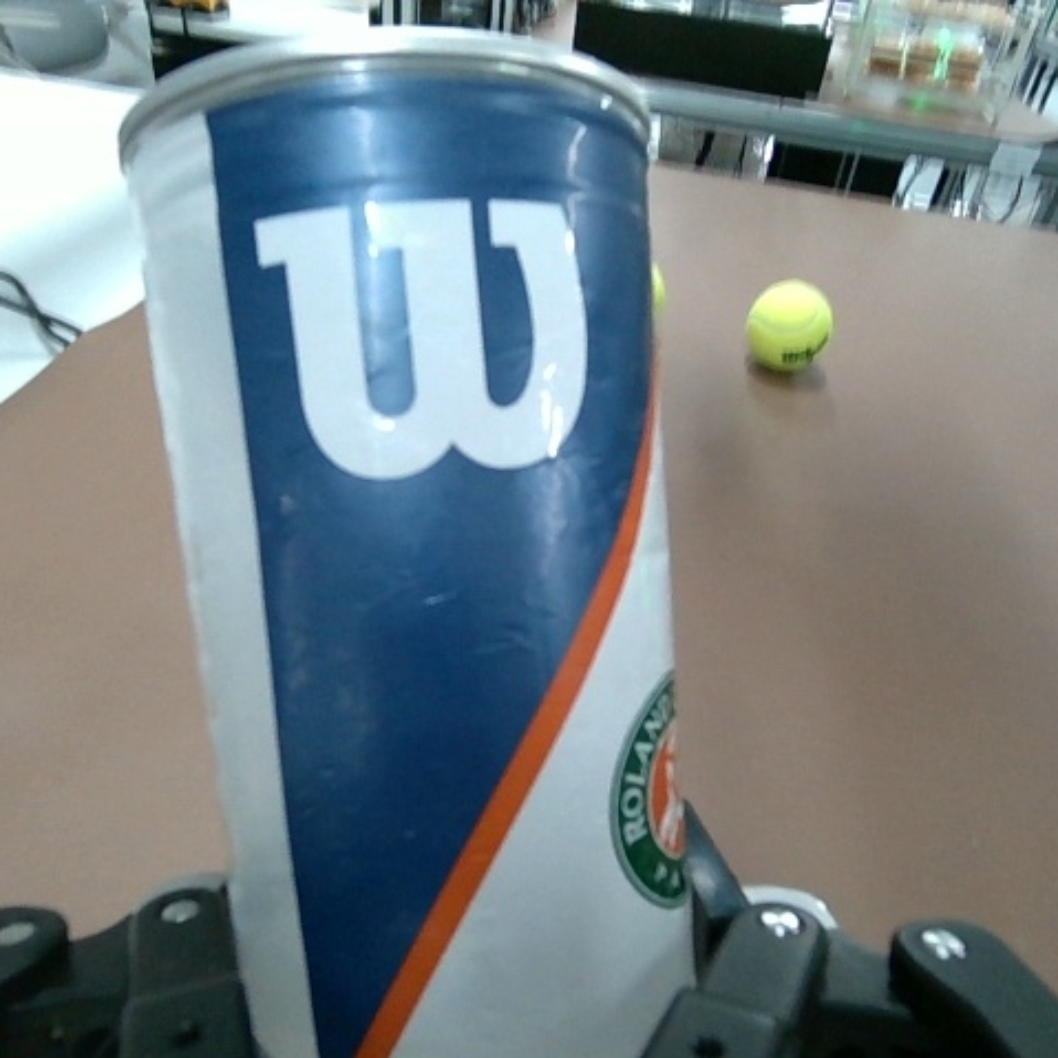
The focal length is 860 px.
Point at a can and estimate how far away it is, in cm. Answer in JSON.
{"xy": [394, 219], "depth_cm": 8.8}
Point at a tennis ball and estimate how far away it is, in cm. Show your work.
Location: (791, 319)
Edge pixels: (789, 281), (789, 369)
Size in pixels = 369 − 281 = 88 px
Real size ≈ 7.3 cm
Distance from the camera = focal length × real size / size in pixels = 860 × 7.3 / 88 = 71.3 cm
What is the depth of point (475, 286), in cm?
9.0
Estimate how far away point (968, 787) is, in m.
0.395
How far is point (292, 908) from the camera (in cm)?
9.7
